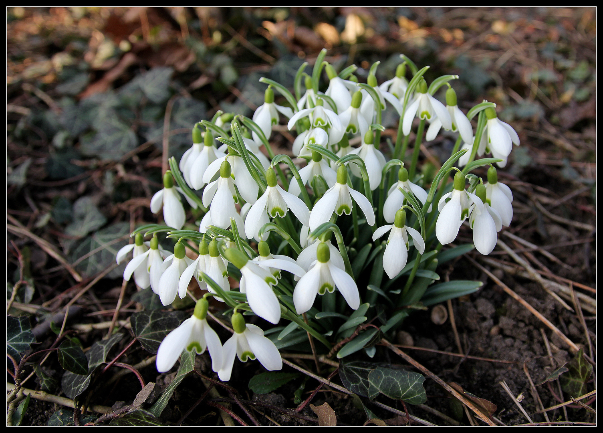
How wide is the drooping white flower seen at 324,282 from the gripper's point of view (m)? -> 0.022 meters
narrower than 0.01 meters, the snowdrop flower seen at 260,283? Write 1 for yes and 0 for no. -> 0
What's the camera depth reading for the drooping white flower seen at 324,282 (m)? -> 0.190 meters
